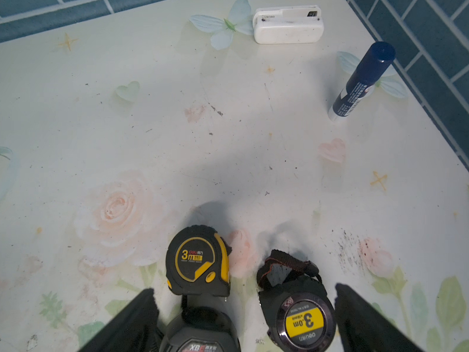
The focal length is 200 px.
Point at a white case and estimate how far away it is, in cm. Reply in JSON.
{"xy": [283, 24], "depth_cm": 29.8}
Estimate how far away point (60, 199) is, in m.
0.243
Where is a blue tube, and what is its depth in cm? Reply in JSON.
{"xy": [376, 62], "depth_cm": 19.9}
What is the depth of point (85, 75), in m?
0.297
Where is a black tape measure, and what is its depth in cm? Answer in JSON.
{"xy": [297, 309], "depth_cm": 17.4}
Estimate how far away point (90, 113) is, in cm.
27.8
